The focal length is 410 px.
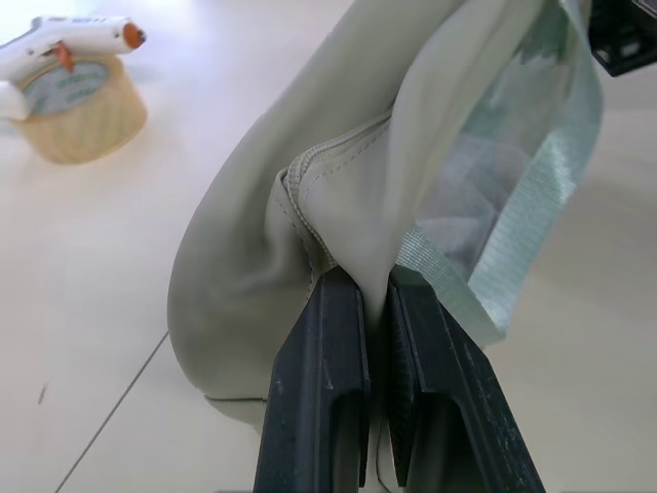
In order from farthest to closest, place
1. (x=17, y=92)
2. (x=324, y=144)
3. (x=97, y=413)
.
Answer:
1. (x=17, y=92)
2. (x=97, y=413)
3. (x=324, y=144)

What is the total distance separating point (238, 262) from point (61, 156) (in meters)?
0.36

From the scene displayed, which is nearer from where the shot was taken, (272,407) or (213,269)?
(272,407)

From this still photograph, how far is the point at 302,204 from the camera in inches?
3.54

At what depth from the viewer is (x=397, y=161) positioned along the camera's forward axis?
0.291ft

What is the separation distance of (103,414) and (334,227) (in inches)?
8.78

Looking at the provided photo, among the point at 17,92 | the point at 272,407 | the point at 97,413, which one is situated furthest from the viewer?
the point at 17,92

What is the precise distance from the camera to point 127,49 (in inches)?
14.63

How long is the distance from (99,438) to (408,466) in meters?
0.22

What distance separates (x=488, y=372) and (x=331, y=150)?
0.06 metres

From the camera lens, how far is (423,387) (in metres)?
0.06

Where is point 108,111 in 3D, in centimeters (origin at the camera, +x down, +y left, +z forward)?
(-12.5, 20.0, 36.5)

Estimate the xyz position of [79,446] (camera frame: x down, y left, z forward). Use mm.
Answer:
(111, 139, 224)

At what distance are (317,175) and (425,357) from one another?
4.6 cm

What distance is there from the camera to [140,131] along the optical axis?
391mm

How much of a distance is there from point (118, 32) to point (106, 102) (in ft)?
0.21

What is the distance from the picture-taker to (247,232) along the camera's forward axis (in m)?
0.10

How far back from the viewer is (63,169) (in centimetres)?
37.2

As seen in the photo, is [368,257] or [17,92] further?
[17,92]

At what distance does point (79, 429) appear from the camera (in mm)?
230

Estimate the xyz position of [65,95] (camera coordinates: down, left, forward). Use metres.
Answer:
(-0.138, 0.236, 0.358)

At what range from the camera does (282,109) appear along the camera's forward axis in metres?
0.10

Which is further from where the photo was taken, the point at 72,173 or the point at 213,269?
the point at 72,173
